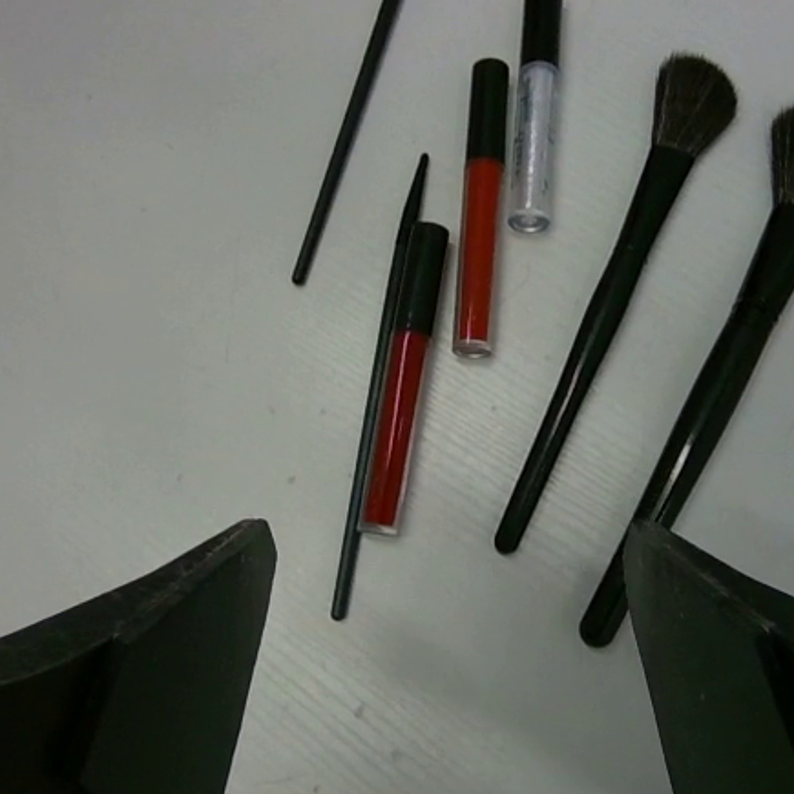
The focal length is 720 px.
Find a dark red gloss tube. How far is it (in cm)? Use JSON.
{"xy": [428, 238], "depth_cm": 23.5}
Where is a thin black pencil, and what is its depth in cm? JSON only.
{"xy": [331, 174], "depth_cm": 25.3}
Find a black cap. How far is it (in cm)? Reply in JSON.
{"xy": [490, 73], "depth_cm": 24.2}
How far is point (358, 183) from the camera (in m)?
0.253
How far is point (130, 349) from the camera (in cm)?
25.3
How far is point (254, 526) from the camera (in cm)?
13.9
